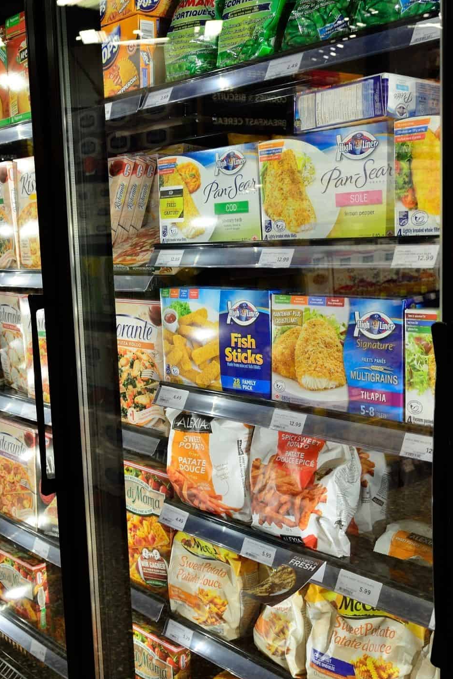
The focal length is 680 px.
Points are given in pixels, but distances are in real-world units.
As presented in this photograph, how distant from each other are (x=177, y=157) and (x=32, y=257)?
2.17 feet

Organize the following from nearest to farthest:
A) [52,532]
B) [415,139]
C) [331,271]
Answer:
[415,139], [331,271], [52,532]

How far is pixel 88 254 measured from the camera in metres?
1.48

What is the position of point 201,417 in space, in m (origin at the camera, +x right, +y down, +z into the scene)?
(-0.06, 0.19, 1.64)

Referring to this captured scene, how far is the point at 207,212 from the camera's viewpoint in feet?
5.03

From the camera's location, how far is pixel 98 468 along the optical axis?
1.54 meters

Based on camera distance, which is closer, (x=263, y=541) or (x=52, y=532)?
(x=263, y=541)

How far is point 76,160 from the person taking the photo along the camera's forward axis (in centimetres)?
144

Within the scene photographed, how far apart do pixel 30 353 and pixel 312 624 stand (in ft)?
3.71

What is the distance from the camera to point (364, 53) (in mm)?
1123

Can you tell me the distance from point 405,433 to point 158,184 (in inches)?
36.5

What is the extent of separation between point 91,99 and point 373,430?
2.95 ft

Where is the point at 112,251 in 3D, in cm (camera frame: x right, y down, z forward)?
(-26, -20, 158)

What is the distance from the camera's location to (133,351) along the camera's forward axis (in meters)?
1.76

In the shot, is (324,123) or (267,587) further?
(267,587)

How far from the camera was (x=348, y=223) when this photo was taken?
1288 mm

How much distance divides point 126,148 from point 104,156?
0.33 meters

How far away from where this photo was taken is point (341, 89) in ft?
4.16

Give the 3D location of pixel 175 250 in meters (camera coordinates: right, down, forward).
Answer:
(-0.11, -0.20, 1.53)

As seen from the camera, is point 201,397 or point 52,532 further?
point 52,532

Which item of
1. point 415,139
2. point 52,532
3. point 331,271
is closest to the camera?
point 415,139

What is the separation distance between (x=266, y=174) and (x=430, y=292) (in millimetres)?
417

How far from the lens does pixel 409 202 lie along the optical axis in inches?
46.3
